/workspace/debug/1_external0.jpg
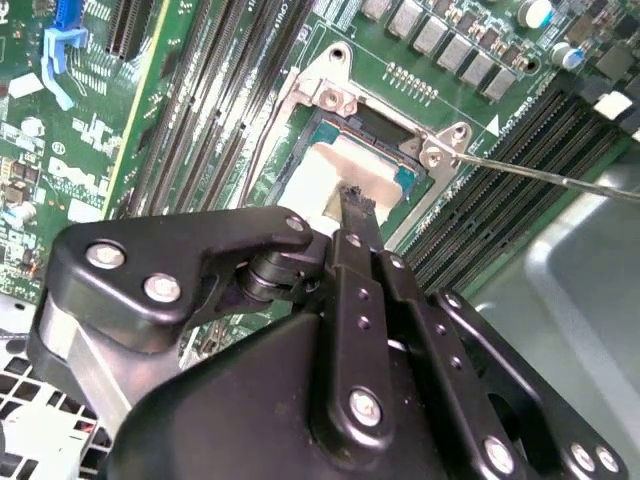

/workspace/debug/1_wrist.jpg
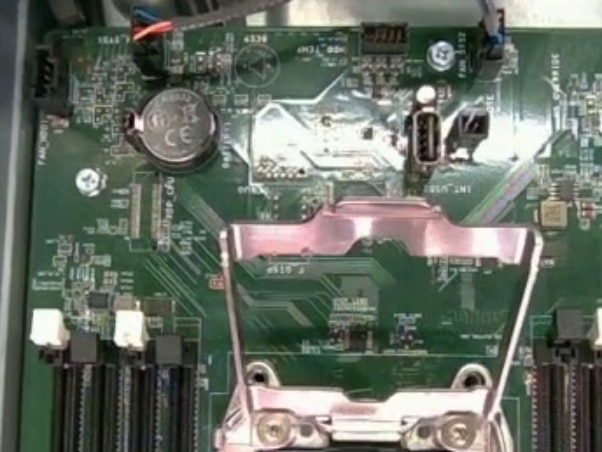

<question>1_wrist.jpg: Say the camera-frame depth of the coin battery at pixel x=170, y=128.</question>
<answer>Looks like 18.5 cm.</answer>
